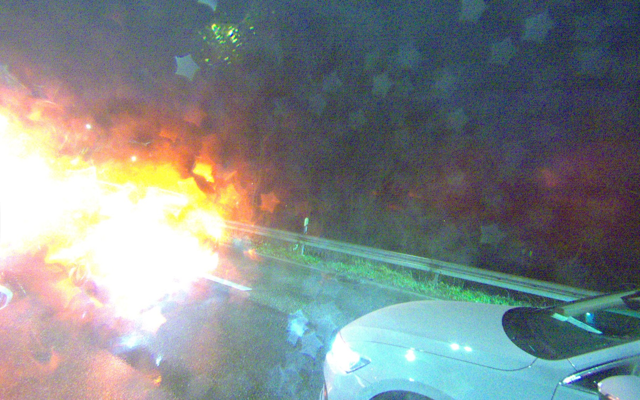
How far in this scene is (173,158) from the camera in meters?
21.6

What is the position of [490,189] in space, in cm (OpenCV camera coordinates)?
(1322, -149, 2579)

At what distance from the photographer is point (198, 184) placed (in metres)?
20.2

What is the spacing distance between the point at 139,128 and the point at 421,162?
3457 cm

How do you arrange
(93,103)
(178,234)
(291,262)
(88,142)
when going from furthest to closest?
(93,103) → (88,142) → (291,262) → (178,234)

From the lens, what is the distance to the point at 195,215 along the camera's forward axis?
498 centimetres

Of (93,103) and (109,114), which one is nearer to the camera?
(109,114)

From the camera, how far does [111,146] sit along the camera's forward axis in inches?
1334

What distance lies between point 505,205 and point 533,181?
11101 millimetres

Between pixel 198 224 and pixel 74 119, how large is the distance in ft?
120

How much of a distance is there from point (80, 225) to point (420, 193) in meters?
11.5

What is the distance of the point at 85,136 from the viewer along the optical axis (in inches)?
1316

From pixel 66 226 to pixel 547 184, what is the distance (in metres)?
15.7

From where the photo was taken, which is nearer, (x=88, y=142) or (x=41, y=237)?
(x=41, y=237)

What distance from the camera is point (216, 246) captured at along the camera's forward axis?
5.14 meters

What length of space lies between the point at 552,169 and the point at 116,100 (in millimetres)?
37623

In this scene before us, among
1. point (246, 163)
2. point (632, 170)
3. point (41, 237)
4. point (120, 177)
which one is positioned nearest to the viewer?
point (41, 237)

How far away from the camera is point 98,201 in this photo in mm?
4805

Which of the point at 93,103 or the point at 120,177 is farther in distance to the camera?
the point at 93,103

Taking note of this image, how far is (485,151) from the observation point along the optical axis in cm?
1359

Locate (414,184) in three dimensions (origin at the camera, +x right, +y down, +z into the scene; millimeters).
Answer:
(3692, -946, 12993)

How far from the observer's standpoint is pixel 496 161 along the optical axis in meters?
25.7

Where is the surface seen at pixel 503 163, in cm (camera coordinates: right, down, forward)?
(1434, -346, 2586)
